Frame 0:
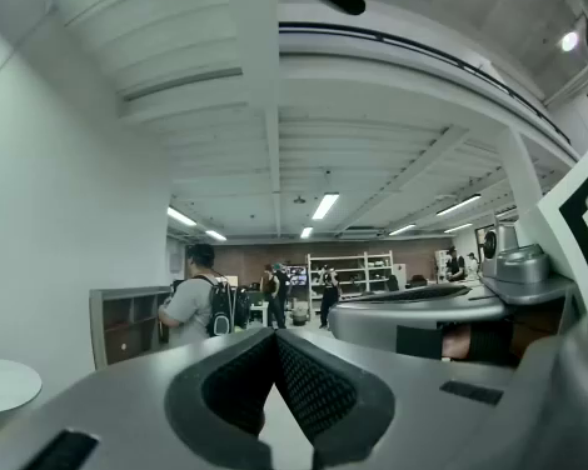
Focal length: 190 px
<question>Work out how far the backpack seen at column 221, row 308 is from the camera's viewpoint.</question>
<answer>The estimated depth of the backpack seen at column 221, row 308 from the camera is 1.10 m.</answer>
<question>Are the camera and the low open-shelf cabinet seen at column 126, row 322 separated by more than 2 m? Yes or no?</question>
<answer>No</answer>
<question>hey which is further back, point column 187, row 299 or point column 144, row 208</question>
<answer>When point column 187, row 299 and point column 144, row 208 are compared by camera distance, the farther is point column 144, row 208.</answer>
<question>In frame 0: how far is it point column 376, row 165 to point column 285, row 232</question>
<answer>Between point column 376, row 165 and point column 285, row 232, the distance is 2.22 m.</answer>
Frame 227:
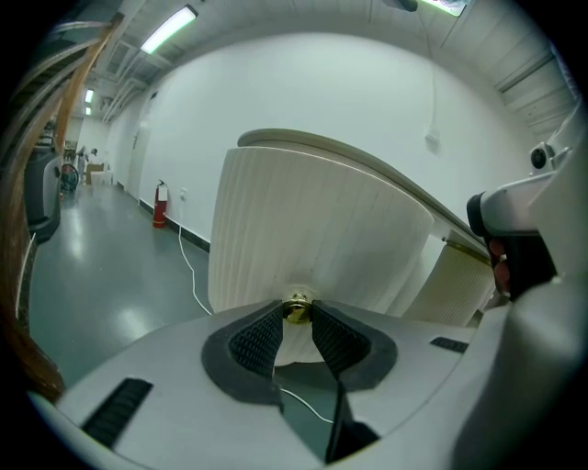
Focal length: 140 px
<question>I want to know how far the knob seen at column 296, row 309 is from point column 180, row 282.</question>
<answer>The estimated distance from point column 180, row 282 to the knob seen at column 296, row 309 is 0.96 m.</answer>
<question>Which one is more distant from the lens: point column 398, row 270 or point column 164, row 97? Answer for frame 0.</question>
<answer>Of the pair point column 398, row 270 and point column 164, row 97, the one farther out is point column 398, row 270.</answer>
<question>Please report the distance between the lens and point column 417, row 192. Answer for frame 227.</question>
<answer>Measured from the camera, point column 417, row 192 is 0.19 m away.</answer>
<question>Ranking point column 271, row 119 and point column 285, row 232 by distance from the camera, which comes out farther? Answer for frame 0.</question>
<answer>For point column 271, row 119 versus point column 285, row 232, the deeper object is point column 285, row 232.</answer>
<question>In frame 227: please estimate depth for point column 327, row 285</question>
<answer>The distance between the lens and point column 327, row 285 is 0.10 m.</answer>
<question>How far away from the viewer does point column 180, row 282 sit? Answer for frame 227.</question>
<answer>The distance from the camera to point column 180, row 282 is 0.69 m.</answer>
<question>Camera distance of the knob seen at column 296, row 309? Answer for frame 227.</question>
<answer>The distance between the lens and the knob seen at column 296, row 309 is 0.10 m.</answer>
